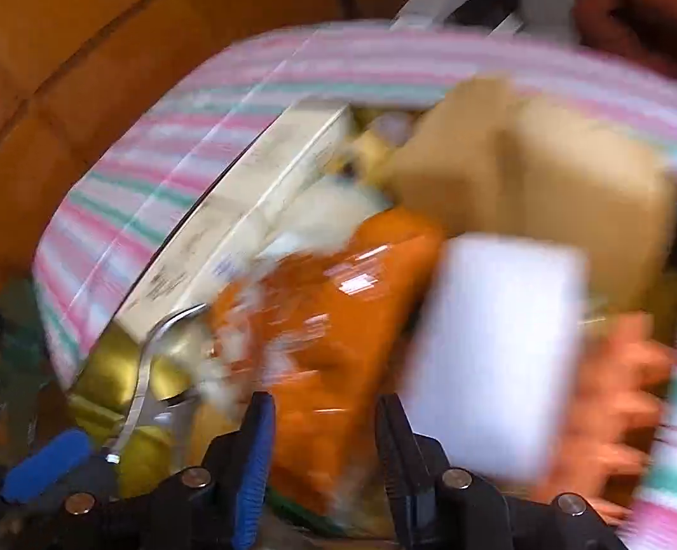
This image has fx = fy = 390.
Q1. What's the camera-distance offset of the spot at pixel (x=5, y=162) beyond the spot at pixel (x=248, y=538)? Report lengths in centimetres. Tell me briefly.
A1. Roughly 40.8 cm farther from the camera.

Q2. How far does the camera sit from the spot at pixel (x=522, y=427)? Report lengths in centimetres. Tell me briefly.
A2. The spot at pixel (x=522, y=427) sits about 10.9 cm away.

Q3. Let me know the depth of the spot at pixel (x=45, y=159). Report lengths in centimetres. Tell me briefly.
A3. Estimated at 53.5 cm.

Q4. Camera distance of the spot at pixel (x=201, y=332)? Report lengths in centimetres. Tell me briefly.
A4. The depth is 18.7 cm.

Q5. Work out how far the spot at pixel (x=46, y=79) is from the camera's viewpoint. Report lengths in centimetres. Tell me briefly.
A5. The camera is 47.4 cm from the spot at pixel (x=46, y=79).

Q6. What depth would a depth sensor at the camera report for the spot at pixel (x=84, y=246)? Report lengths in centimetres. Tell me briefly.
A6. It's about 35.5 cm away.

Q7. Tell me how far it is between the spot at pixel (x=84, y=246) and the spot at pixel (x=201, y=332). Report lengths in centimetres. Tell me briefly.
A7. I get 27.0 cm.

